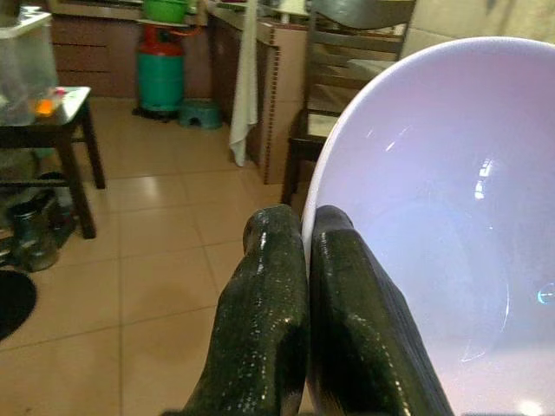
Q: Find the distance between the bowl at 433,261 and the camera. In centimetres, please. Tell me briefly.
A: The distance from the camera to the bowl at 433,261 is 12.7 centimetres.
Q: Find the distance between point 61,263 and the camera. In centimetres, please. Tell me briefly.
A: The distance from the camera to point 61,263 is 111.2 centimetres.
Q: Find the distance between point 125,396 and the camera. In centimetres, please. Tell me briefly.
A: The distance from the camera to point 125,396 is 83.0 centimetres.
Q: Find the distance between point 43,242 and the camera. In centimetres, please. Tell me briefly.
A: The distance from the camera to point 43,242 is 105.2 centimetres.
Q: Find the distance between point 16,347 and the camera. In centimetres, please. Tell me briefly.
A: The distance from the camera to point 16,347 is 88.6 centimetres.
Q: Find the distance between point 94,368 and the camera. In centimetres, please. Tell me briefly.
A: The distance from the camera to point 94,368 is 86.8 centimetres.
